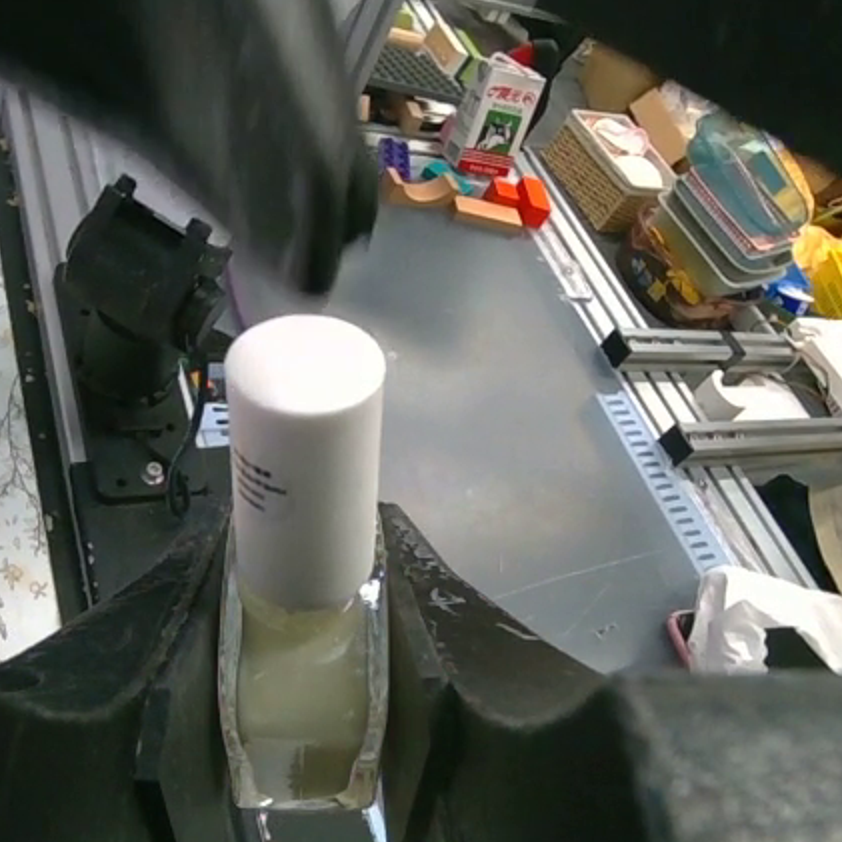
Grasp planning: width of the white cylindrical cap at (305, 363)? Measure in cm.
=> 1.5 cm
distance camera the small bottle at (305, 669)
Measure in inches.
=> 3.9 in
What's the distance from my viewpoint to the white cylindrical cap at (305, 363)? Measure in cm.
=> 8.2 cm
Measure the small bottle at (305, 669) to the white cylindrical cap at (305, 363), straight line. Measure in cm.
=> 3.9 cm
